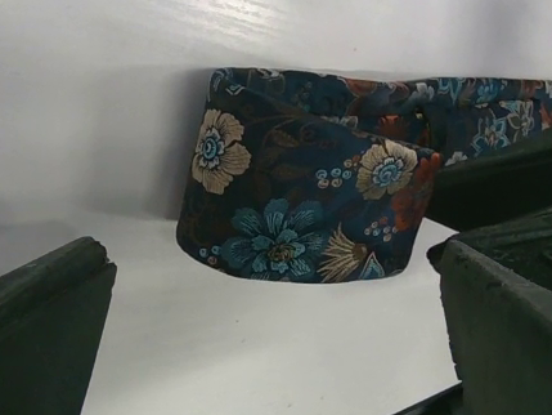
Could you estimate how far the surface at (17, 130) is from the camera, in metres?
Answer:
0.150
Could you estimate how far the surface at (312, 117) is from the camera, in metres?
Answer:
0.160
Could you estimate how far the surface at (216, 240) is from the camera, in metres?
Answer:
0.169
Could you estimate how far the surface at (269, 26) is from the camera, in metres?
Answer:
0.195
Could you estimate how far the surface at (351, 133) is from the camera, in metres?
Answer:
0.165
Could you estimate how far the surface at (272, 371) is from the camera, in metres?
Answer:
0.255
